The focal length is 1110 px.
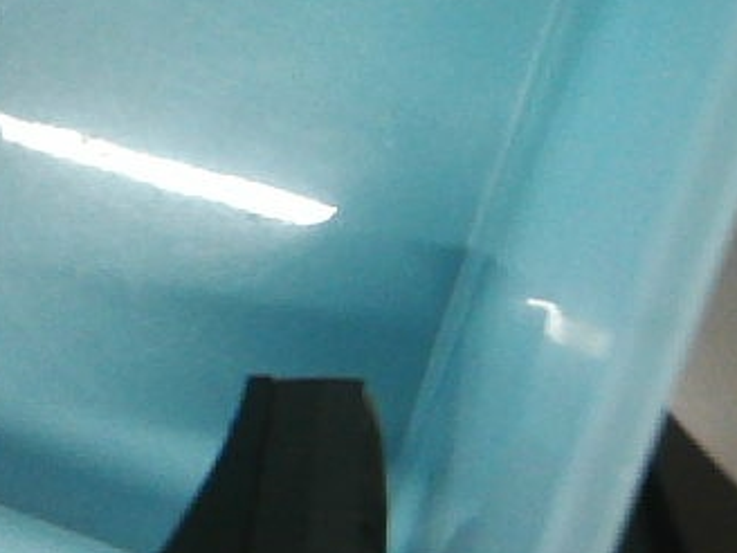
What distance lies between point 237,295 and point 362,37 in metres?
0.05

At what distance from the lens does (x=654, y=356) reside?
0.08m

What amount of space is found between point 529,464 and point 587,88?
0.212ft

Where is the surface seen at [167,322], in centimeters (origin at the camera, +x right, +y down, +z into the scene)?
(-3.2, 0.7, 18.5)

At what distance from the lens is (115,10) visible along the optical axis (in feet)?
0.58

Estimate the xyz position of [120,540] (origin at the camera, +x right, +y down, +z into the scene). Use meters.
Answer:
(-0.041, 0.043, 0.194)

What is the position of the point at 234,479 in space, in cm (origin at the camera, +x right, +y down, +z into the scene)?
(-1.1, 1.6, 9.3)

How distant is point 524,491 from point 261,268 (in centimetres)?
9.1

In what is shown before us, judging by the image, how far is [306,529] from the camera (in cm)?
8.5

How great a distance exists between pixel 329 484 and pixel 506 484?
0.03 meters

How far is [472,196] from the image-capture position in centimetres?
17.6

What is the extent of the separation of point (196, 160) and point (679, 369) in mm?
129

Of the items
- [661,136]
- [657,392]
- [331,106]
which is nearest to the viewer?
[657,392]

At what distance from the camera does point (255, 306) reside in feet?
0.60

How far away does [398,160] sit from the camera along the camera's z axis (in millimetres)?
176

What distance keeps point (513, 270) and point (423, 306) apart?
25 millimetres

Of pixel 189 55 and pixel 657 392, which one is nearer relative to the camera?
pixel 657 392

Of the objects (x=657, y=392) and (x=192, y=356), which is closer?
(x=657, y=392)

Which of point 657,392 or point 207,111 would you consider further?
point 207,111

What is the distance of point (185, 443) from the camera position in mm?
190

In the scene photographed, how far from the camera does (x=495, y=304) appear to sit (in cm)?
16.2

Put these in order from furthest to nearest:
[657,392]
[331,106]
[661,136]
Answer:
[331,106]
[661,136]
[657,392]

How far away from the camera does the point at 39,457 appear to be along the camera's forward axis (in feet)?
0.63
